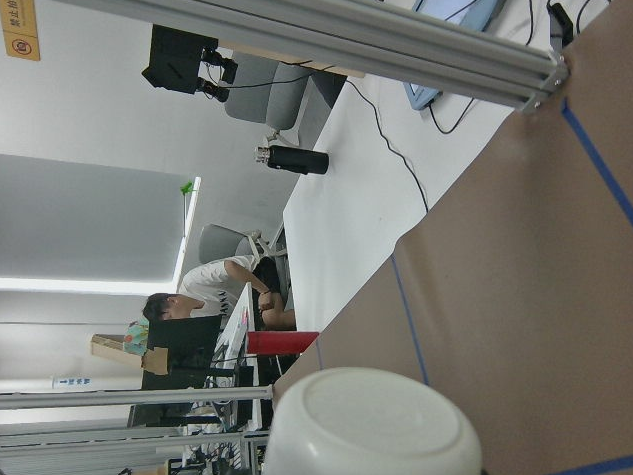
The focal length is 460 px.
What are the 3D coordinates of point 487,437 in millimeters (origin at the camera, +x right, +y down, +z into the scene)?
(221, 259, 599)

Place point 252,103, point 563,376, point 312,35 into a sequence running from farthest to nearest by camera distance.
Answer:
point 252,103 → point 563,376 → point 312,35

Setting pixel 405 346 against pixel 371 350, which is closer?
pixel 405 346

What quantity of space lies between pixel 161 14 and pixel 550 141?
0.437 metres

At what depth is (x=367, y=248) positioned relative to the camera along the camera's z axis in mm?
1163

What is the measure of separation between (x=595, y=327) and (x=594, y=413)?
86 millimetres

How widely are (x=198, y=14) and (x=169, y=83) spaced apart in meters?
0.848

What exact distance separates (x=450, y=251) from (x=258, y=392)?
0.914 m

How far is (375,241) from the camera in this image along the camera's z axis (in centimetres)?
112.7

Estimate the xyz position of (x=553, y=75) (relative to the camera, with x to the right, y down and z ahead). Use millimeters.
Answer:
(263, -180, 511)

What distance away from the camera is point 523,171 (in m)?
0.574

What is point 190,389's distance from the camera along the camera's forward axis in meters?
1.339

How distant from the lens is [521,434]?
1.797 ft

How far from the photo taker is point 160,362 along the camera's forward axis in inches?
83.25

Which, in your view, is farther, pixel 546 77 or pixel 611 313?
pixel 546 77

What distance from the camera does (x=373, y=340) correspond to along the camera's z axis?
0.894 metres

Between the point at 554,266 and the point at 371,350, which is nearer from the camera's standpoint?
the point at 554,266

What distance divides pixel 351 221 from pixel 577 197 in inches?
30.73

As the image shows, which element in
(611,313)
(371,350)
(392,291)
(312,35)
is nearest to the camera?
(312,35)

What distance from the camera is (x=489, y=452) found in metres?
0.593

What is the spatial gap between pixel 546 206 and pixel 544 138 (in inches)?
3.22

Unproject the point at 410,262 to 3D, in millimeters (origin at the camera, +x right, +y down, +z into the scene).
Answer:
(160, 43, 788)

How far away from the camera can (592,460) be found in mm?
464
